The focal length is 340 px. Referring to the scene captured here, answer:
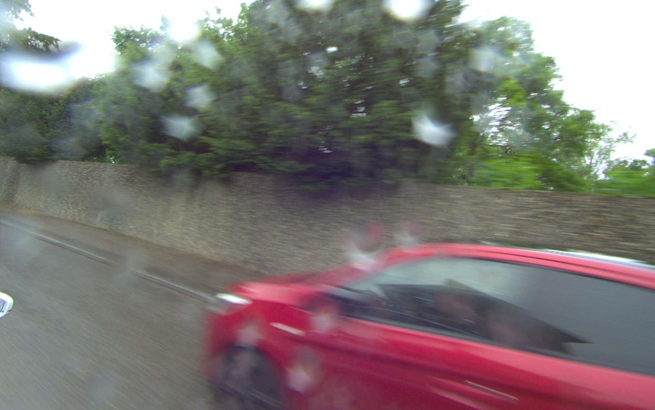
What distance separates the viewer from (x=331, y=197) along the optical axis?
273 inches

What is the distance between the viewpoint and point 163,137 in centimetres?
900

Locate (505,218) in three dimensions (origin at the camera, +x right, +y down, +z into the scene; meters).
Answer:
(2.74, 0.06, 5.24)

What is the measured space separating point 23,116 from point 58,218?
13.1ft

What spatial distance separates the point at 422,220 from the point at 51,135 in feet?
49.8

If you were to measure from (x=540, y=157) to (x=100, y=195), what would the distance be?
1535 cm

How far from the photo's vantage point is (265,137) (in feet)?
19.3

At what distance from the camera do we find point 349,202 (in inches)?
263

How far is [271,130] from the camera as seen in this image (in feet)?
18.8

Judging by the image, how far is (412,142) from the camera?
19.5 feet

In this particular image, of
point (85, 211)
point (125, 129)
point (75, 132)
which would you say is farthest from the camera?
point (75, 132)

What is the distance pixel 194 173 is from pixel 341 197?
4.37m

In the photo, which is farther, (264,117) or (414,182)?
(414,182)

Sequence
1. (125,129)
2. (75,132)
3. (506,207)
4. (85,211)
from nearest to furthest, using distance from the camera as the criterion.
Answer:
(506,207) → (125,129) → (85,211) → (75,132)

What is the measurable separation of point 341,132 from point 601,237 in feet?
12.9

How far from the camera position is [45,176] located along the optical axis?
47.3ft

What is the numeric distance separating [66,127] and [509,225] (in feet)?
53.4

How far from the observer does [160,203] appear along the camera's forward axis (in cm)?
986

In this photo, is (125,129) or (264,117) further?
(125,129)

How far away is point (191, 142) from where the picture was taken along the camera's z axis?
949 cm

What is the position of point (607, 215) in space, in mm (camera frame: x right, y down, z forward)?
(3811, 19, 4600)

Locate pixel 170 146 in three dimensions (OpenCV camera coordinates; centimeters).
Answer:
(-408, -167, 865)

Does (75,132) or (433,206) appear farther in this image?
(75,132)
